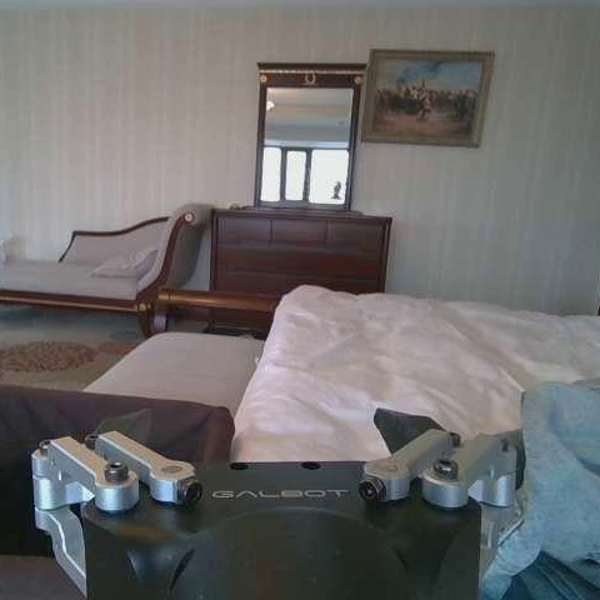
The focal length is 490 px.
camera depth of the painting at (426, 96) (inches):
132.0
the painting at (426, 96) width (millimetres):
791
